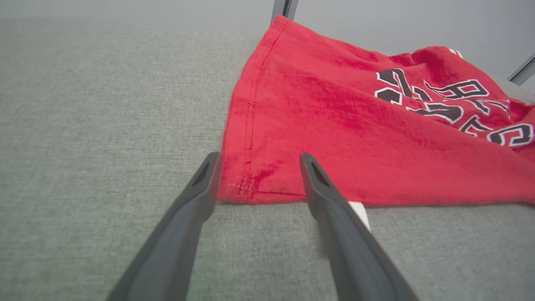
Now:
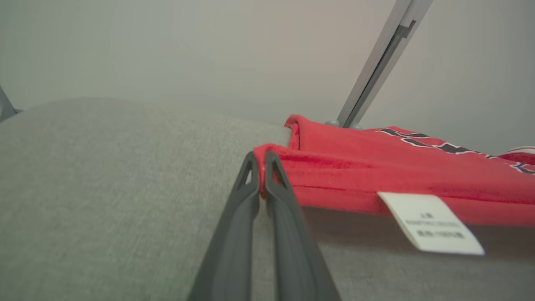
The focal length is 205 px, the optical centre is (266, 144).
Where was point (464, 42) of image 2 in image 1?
out of view
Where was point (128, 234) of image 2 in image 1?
[59, 56]
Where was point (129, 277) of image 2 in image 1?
[60, 68]
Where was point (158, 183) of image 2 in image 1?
[79, 39]
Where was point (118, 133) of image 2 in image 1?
[47, 24]
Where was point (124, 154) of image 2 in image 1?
[53, 31]
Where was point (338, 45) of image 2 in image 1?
out of view
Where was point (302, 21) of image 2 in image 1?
out of view
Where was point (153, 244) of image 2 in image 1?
[76, 58]
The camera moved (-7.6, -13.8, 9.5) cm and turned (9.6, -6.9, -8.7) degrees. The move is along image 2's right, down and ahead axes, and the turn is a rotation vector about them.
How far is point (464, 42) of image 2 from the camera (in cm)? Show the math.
In image 1: out of view, so can't triangulate
Depth by eye ≈ 41.9 cm
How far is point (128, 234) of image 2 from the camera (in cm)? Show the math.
In image 1: (59, 56)
Lens distortion: too large to triangulate
Depth by eye ≈ 13.0 cm
